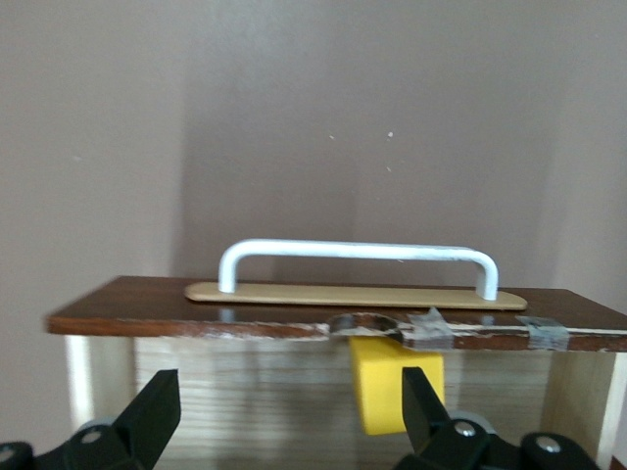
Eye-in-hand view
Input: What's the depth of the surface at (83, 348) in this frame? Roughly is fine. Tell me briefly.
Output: Roughly 21 centimeters from the viewpoint.
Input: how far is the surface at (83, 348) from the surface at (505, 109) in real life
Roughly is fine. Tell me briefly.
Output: ~39 centimeters
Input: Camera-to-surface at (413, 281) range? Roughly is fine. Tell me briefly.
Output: Approximately 39 centimeters.
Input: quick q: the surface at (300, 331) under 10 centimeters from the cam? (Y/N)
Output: N
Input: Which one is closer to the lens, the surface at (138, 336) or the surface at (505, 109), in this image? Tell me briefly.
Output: the surface at (138, 336)
